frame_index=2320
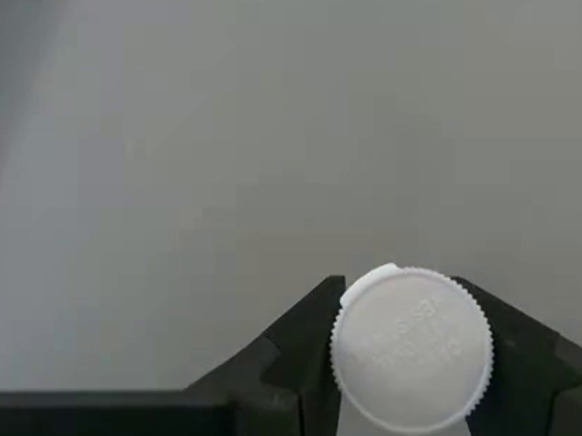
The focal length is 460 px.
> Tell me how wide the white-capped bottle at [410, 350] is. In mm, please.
26 mm
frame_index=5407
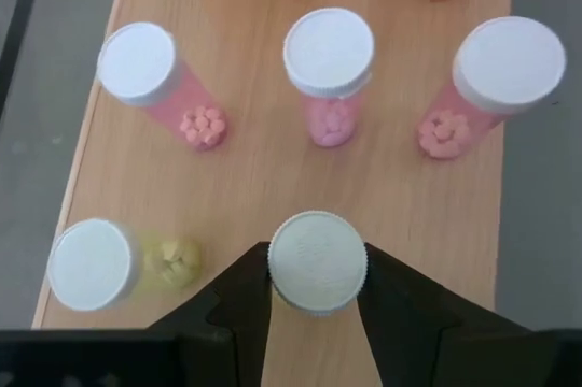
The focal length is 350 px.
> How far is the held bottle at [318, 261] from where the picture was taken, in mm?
90 mm
